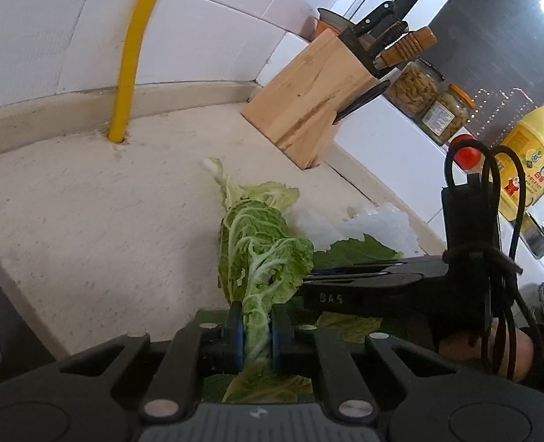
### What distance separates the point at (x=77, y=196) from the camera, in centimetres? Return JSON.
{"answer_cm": 23.9}

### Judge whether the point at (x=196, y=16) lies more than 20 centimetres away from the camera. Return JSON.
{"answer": true}

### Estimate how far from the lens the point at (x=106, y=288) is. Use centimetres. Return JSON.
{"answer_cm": 20.2}

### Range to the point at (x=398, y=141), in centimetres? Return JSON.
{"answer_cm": 58.9}

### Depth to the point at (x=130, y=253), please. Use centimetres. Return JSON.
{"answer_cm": 23.3}

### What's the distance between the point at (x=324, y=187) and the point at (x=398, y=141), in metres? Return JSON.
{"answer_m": 0.186}

